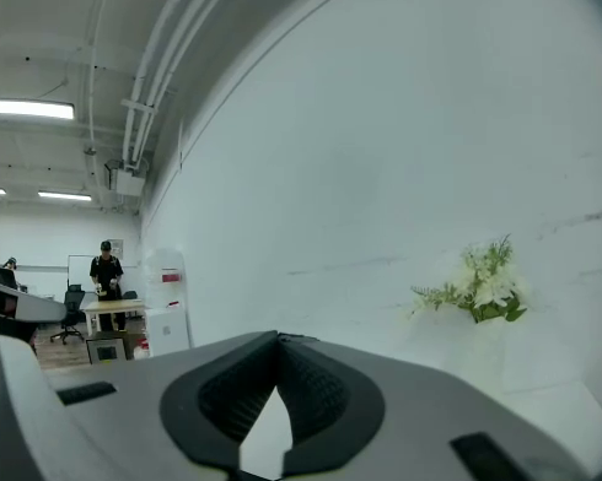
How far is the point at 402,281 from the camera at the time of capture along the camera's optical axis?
1.243 feet

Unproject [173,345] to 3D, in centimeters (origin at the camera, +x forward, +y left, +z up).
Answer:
(107.0, 91.7, -78.9)

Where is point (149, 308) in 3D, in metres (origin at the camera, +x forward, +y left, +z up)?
(1.131, 1.182, -0.550)

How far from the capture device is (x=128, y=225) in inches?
158.90

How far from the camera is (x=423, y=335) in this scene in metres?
0.340

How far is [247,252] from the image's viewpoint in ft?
2.387

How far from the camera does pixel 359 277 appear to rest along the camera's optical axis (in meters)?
0.442

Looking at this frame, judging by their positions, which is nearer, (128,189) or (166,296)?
(166,296)

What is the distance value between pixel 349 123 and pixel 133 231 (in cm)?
620.0

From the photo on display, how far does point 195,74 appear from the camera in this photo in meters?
1.562

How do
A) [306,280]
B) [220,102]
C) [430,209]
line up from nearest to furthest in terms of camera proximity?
[430,209] → [306,280] → [220,102]

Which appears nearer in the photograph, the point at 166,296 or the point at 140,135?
the point at 166,296

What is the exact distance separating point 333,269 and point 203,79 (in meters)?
2.261

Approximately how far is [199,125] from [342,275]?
1.574 meters

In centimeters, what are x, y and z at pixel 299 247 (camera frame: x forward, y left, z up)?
(56.1, 0.5, -2.0)

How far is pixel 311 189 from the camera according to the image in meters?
0.539

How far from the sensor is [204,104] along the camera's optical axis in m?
1.261

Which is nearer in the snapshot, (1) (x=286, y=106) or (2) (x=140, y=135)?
(1) (x=286, y=106)

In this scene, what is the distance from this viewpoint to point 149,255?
3.695ft

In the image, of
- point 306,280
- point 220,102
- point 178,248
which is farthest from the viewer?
point 178,248

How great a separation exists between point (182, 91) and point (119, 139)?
150.7 cm

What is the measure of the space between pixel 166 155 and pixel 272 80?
2.264m

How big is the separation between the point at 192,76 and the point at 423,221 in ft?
9.303
